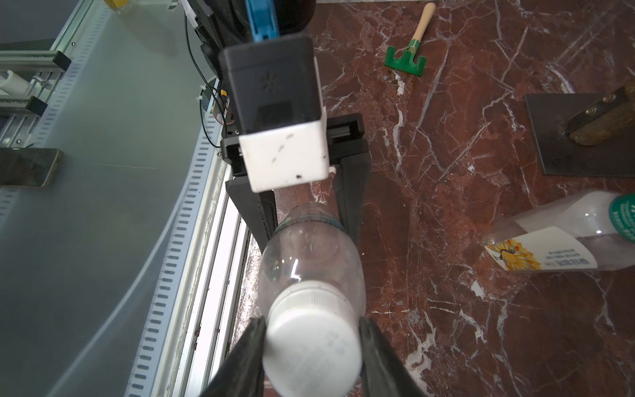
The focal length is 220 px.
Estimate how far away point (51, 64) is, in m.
0.522
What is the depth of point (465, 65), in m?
0.421
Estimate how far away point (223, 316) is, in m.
0.336
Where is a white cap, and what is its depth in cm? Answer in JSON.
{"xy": [312, 357], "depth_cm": 8.2}
